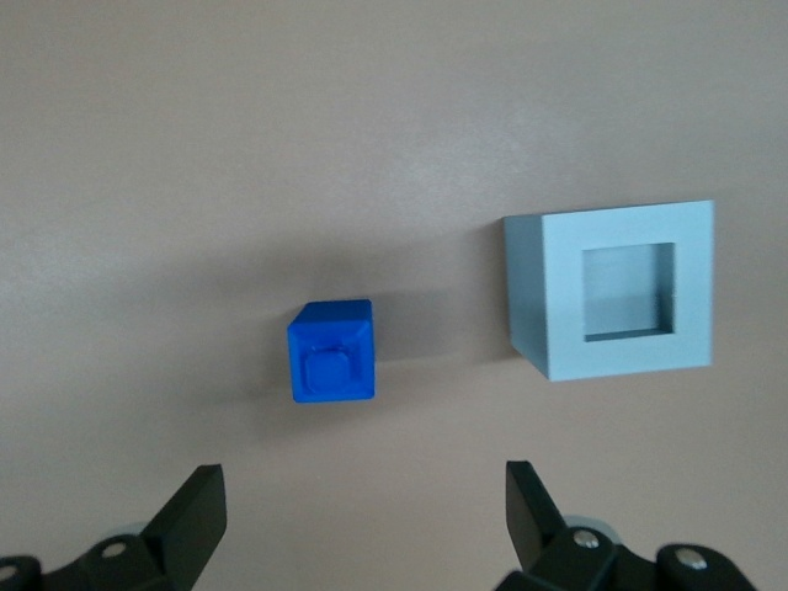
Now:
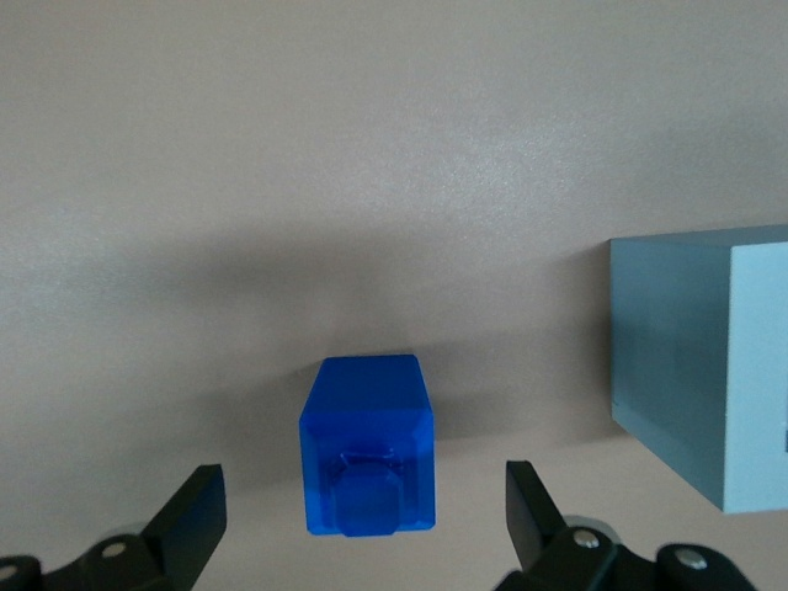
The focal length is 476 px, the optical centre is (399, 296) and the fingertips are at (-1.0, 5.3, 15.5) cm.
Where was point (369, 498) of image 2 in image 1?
[329, 368]
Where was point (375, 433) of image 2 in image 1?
[334, 334]
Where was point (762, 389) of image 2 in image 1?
[568, 303]
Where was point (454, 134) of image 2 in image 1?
[393, 146]
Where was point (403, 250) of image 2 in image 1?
[359, 227]
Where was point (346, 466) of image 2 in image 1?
[315, 351]
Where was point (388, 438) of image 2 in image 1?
[342, 337]
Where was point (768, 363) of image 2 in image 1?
[571, 287]
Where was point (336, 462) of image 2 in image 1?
[309, 350]
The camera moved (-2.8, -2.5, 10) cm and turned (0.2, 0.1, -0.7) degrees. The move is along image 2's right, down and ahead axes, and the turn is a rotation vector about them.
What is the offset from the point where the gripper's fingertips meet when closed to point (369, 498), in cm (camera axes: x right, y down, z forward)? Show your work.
Same point in image 1: (329, 368)
Lens distortion: small
Corrected for the turn = (329, 368) rotated by (-0.2, -0.1, 0.7) degrees = (327, 369)
Shift in y = 369 - 498 = -129 px
Pixels from centre = 369 - 296 = 73 px
Depth = (focal length * move down - pixels from centre * move ahead) / shift = (476 * (-2.5) - 73 * 10) / (-129) = (-1190 - 730) / (-129) = -1920 / (-129) = 14.9 cm
Right of the camera = (x - centre x) * depth / focal length = (369 - 399) * 14.9 / 476 = -0.9 cm
Down from the camera = (y - centre y) * depth / focal length = (498 - 296) * 14.9 / 476 = 6.3 cm
From the fingertips = (right, down, depth) - fingertips = (-0.9, 6.3, 14.9) - (-1.0, 5.3, 15.5) = (0.1, 1.0, -0.6) cm
Between the fingers? yes
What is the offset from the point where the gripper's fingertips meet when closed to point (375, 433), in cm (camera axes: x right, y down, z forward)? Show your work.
Same point in image 1: (334, 334)
Lens distortion: small
Corrected for the turn = (334, 334) rotated by (-0.2, -0.1, 0.7) degrees = (333, 335)
Shift in y = 335 - 433 = -98 px
Pixels from centre = 335 - 296 = 39 px
Depth = (focal length * move down - pixels from centre * move ahead) / shift = (476 * (-2.5) - 39 * 10) / (-98) = (-1190 - 390) / (-98) = -1580 / (-98) = 16.1 cm
Right of the camera = (x - centre x) * depth / focal length = (375 - 399) * 16.1 / 476 = -0.8 cm
Down from the camera = (y - centre y) * depth / focal length = (433 - 296) * 16.1 / 476 = 4.6 cm
From the fingertips = (right, down, depth) - fingertips = (-0.8, 4.6, 16.1) - (-1.0, 5.3, 15.5) = (0.2, -0.7, 0.6) cm
Between the fingers? maybe
